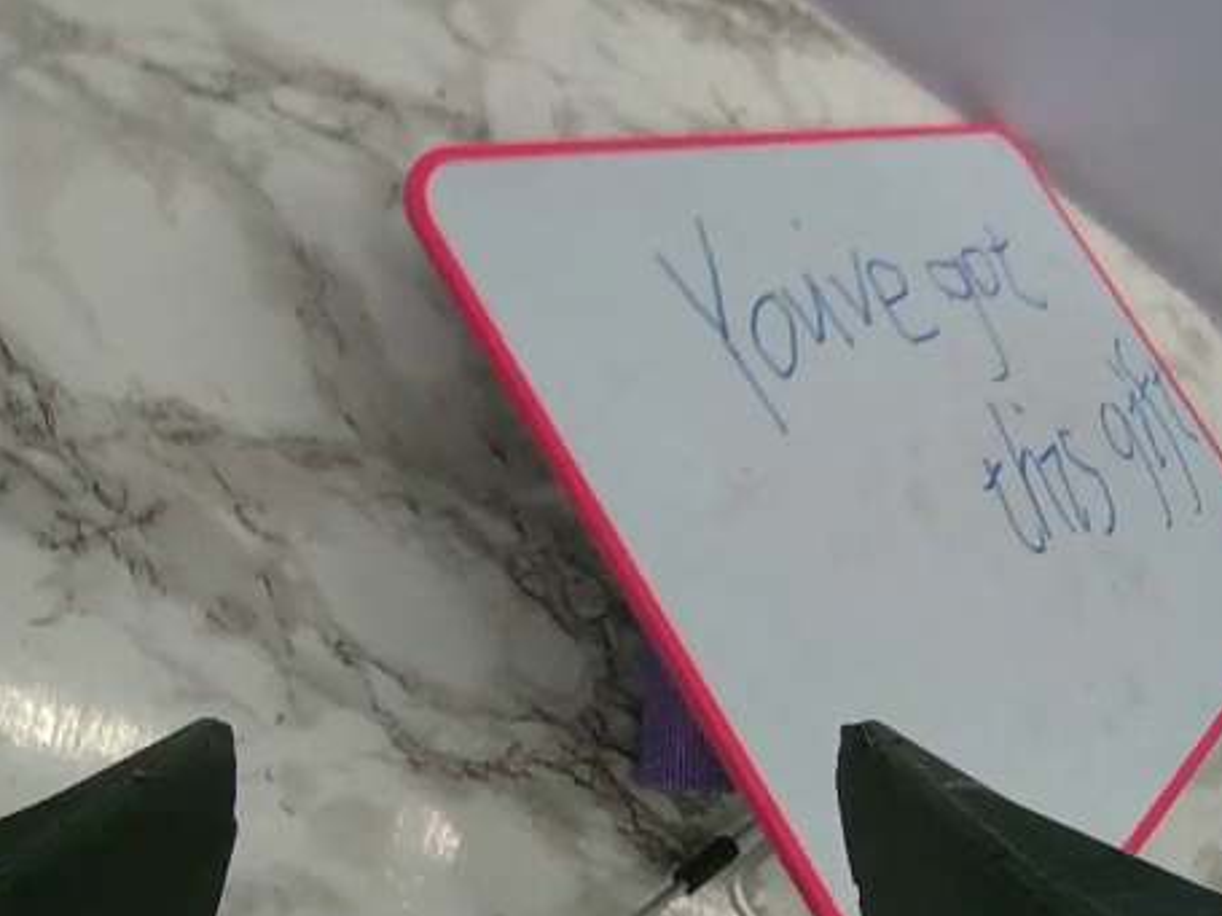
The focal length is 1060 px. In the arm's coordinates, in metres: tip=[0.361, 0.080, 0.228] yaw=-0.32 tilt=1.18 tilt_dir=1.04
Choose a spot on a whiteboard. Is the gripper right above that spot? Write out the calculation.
Whiteboard: at (871, 441)
Where the gripper would land: (255, 819)
Error right in the image ≈ 0.184 m
Error up in the image ≈ 0.131 m
Image right, in the arm's axes = (cos(yaw), sin(yaw)) = (cos(-0.32), sin(-0.32)) = (0.949, -0.315)
Image up, in the arm's axes = (-sin(yaw), cos(yaw)) = (0.315, 0.949)
Move = error right × image right + error up × image up = 0.184 × (0.949, -0.315) + 0.131 × (0.315, 0.949) = (0.216, 0.066) m
Goal = tip + move = (0.361, 0.080) + (0.216, 0.066) = (0.577, 0.146) m
Distance to move = √(0.216² + 0.066²) = 0.226 m
Lined up (within 0.02 m)? 0.226 ≥ 0.02, so no
